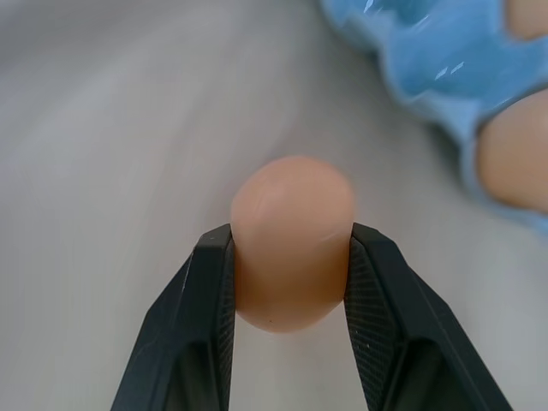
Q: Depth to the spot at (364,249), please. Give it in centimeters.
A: Close to 7.3 cm.
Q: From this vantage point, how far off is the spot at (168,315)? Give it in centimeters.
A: Roughly 6.3 cm.
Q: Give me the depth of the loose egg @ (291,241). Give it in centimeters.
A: 8.0 cm from the camera.
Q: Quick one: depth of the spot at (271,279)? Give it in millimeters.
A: It's 81 mm away.
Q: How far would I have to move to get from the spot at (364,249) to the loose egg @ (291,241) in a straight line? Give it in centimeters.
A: I get 1.7 cm.
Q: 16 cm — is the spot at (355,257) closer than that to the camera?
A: yes
